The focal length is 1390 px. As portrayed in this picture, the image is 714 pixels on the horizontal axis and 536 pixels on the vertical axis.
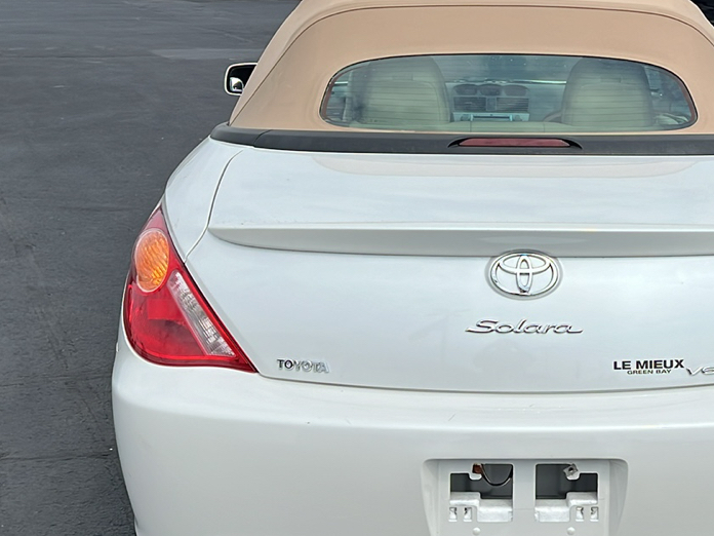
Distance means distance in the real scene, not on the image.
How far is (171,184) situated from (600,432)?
55.3 inches

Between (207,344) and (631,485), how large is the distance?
36.6 inches

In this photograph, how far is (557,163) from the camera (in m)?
3.30

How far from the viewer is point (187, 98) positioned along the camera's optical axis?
577 inches

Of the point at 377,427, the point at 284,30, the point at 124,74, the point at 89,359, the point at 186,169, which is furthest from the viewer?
the point at 124,74

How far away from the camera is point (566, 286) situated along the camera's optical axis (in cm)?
281

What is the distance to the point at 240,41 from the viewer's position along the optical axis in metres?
22.9

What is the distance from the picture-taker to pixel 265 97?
407 centimetres

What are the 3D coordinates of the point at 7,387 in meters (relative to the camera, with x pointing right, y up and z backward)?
(-1.30, -0.45, -5.41)

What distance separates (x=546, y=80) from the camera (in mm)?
3974

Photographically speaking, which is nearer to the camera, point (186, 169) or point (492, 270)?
point (492, 270)

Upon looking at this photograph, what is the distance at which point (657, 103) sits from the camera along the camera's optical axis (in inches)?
153

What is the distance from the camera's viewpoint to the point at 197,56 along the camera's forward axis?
65.4 ft

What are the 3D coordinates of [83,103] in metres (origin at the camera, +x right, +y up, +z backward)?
(-2.72, 1.65, -14.43)

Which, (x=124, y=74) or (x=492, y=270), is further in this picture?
(x=124, y=74)

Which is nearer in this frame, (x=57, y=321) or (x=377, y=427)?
(x=377, y=427)

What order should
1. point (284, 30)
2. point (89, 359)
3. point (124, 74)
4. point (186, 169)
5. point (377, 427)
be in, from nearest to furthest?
1. point (377, 427)
2. point (186, 169)
3. point (284, 30)
4. point (89, 359)
5. point (124, 74)

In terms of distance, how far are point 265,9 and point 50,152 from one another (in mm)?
22888

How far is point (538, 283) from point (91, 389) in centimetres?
289

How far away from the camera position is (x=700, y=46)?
4060 mm

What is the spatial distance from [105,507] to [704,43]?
226 centimetres

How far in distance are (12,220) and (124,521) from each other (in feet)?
15.3

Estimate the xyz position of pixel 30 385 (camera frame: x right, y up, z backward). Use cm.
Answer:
(-122, -45, -541)
